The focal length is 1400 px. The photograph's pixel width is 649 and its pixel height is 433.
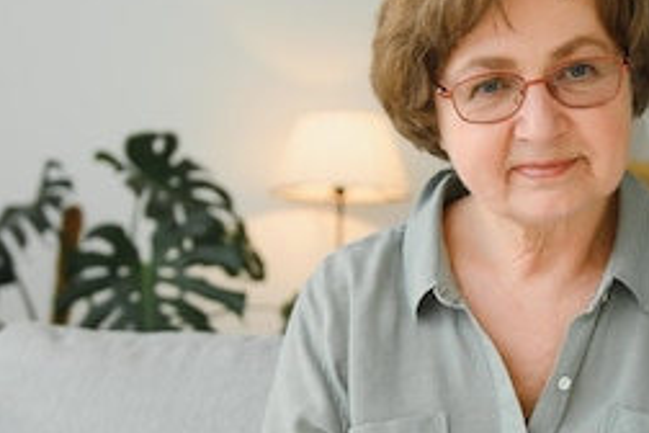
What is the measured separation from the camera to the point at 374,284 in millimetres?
1236

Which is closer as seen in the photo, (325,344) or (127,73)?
(325,344)

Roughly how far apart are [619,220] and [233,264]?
1.52m

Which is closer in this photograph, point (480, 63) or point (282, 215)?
point (480, 63)

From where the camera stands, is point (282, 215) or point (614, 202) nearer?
point (614, 202)

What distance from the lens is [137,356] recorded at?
5.75ft

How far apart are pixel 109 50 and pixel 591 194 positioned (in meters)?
2.73

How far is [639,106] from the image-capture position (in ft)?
4.30

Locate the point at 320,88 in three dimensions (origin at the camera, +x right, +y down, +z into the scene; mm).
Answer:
(-8, -349, 3912)

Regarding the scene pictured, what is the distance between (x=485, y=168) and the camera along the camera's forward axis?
3.86 ft

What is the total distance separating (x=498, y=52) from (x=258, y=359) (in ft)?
2.16

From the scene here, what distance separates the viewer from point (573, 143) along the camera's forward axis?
1156 mm

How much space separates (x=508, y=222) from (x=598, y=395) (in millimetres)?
180

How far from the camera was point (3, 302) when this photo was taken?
3595 millimetres

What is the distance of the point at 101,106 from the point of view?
372cm

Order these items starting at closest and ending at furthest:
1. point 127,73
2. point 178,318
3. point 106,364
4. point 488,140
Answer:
point 488,140, point 106,364, point 178,318, point 127,73

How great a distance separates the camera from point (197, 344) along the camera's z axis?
1769 millimetres

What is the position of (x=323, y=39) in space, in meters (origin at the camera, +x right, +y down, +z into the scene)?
(0.00, -0.48, 3.92)

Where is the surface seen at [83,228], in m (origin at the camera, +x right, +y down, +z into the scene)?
(-0.61, 0.03, 3.61)

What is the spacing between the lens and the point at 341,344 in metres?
1.21

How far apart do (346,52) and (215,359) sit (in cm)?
231

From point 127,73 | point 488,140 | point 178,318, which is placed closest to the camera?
point 488,140

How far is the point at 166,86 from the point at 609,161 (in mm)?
2722
